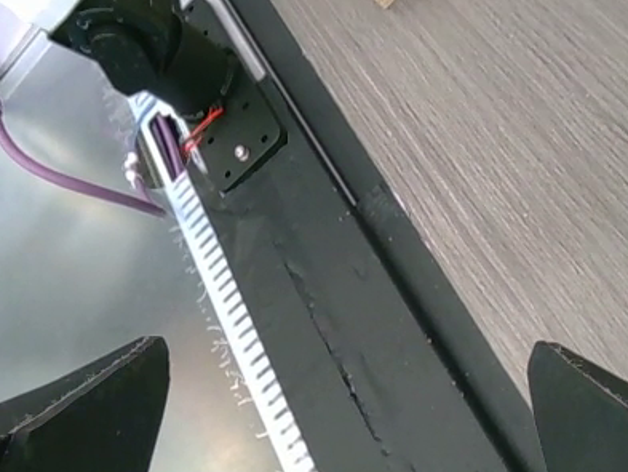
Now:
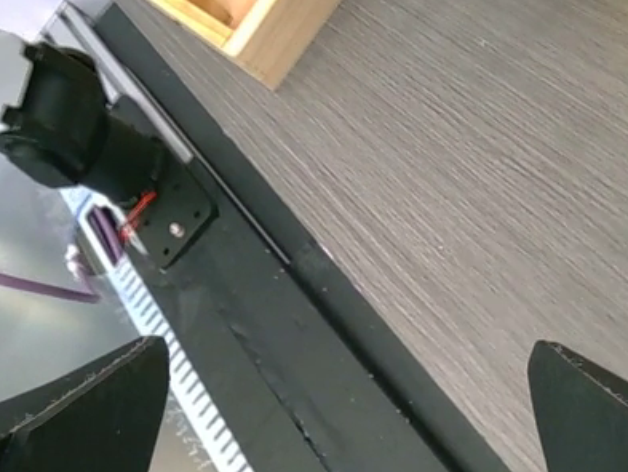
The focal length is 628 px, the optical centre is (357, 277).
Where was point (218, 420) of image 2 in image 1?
[262, 358]
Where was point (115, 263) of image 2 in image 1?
[174, 178]
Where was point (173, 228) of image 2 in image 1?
[238, 149]
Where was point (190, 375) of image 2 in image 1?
[240, 307]
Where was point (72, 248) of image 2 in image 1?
[132, 156]
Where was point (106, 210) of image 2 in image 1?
[169, 120]
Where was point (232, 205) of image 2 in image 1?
[302, 134]
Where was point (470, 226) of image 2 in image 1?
[562, 196]
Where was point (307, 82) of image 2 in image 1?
[400, 7]
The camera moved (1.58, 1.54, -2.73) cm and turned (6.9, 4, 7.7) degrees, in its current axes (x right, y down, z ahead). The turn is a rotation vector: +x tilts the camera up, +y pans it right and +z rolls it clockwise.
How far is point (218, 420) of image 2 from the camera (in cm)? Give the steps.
In image 1: (262, 358)
Lens distortion: small
Without the rotation = (262, 358) rotated by (-6.9, -4, -7.7) degrees = (231, 453)
Disparity in y = 453 − 420 = 33 px
Pixels from centre = 453 − 277 = 176 px
Depth = (focal length × move down − pixels from centre × move ahead) ÷ disparity = (628 × 1.54 − 176 × (-2.73)) ÷ 33 = (967.12 − (-480.48)) ÷ 33 = 1447.6 ÷ 33 = 43.9 cm
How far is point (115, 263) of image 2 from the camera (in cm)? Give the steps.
In image 1: (174, 178)
Lens distortion: small
Without the rotation = (174, 178) rotated by (-6.9, -4, -7.7) degrees = (121, 281)
Disparity in y = 281 − 263 = 18 px
Pixels from centre = 281 − 277 = 4 px
Depth = (focal length × move down − pixels from centre × move ahead) ÷ disparity = (628 × 1.54 − 4 × (-2.73)) ÷ 18 = (967.12 − (-10.92)) ÷ 18 = 978.04 ÷ 18 = 54.3 cm
